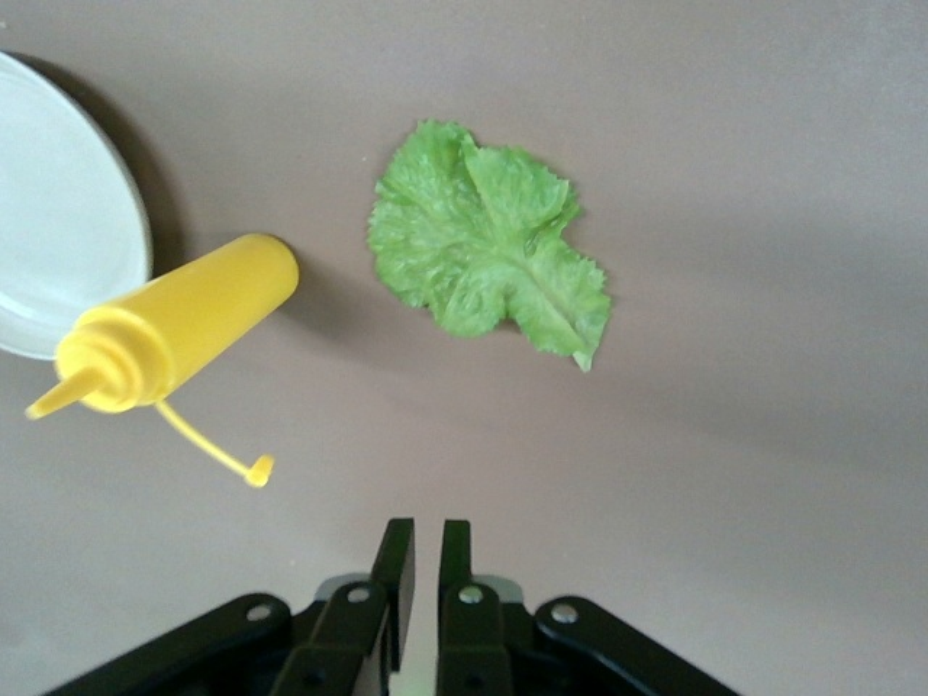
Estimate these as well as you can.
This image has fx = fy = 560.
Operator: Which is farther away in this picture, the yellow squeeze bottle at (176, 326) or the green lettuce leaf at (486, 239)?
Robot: green lettuce leaf
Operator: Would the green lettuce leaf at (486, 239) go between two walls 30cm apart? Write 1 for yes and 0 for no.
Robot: 1
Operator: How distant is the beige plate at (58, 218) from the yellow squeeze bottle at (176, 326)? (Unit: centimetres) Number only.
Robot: 18.8
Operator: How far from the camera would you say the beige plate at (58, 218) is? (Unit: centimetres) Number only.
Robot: 35.4
